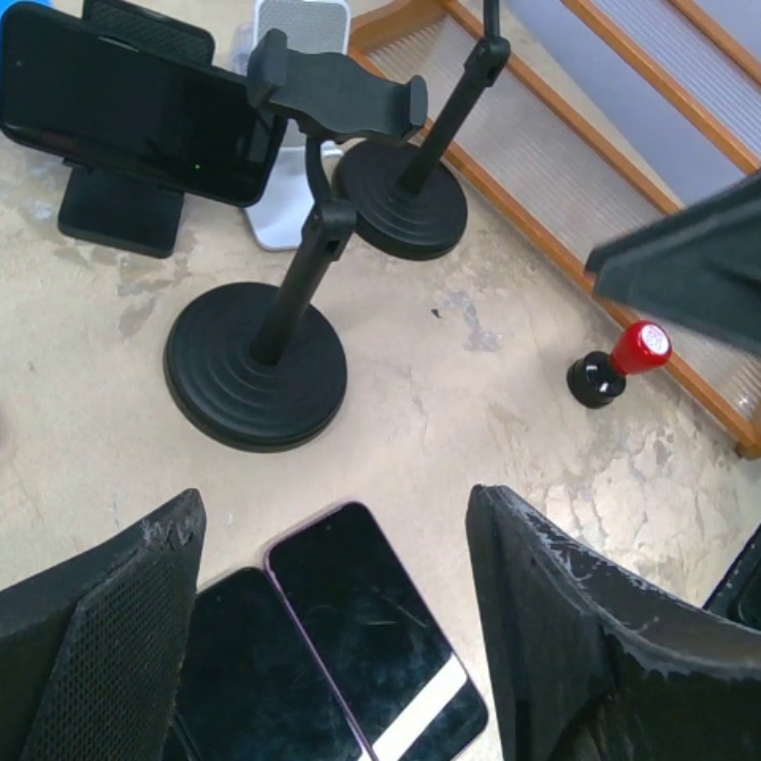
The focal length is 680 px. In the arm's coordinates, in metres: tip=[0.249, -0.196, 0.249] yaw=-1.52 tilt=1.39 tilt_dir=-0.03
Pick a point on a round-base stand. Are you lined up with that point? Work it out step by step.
Round-base stand: pixel (252, 370)
Going straight down, the gripper lands at: (189, 668)
Offset right in the image ~ 0.011 m
Offset up in the image ~ 0.164 m
Image right, in the arm's axes = (cos(yaw), sin(yaw)) = (cos(-1.52), sin(-1.52)) = (0.051, -0.999)
Image up, in the arm's axes = (-sin(yaw), cos(yaw)) = (0.999, 0.051)
Move = offset right * image right + offset up * image up = 0.011 * (0.051, -0.999) + 0.164 * (0.999, 0.051) = (0.164, -0.003) m
New position = tip + move = (0.249, -0.196) + (0.164, -0.003) = (0.413, -0.199) m
Distance to move = sqrt(0.164**2 + (-0.003)**2) = 0.164 m
Lined up (within 0.02 m)? 0.164 >= 0.02, so no
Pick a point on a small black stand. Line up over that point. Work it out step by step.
Small black stand: pixel (118, 217)
Going straight down, the gripper lands at: (189, 668)
Offset right in the image ~ -0.083 m
Offset up in the image ~ 0.255 m
Image right, in the arm's axes = (cos(yaw), sin(yaw)) = (cos(-1.52), sin(-1.52)) = (0.051, -0.999)
Image up, in the arm's axes = (-sin(yaw), cos(yaw)) = (0.999, 0.051)
Move = offset right * image right + offset up * image up = -0.083 * (0.051, -0.999) + 0.255 * (0.999, 0.051) = (0.251, 0.096) m
New position = tip + move = (0.249, -0.196) + (0.251, 0.096) = (0.500, -0.100) m
Distance to move = sqrt(0.251**2 + 0.096**2) = 0.269 m
Already lined up (within 0.02 m)? 0.269 >= 0.02, so no
